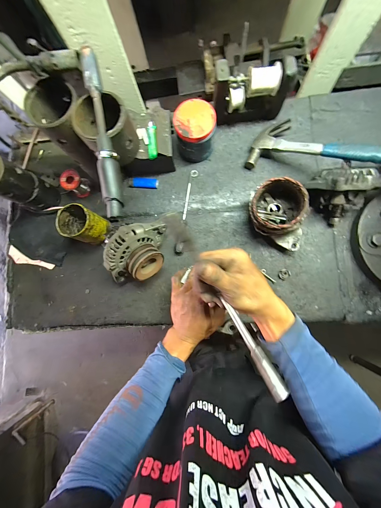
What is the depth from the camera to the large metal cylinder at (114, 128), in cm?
35.5
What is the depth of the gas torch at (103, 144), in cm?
30.4
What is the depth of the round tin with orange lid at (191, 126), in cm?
49.2
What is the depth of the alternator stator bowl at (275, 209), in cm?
45.5
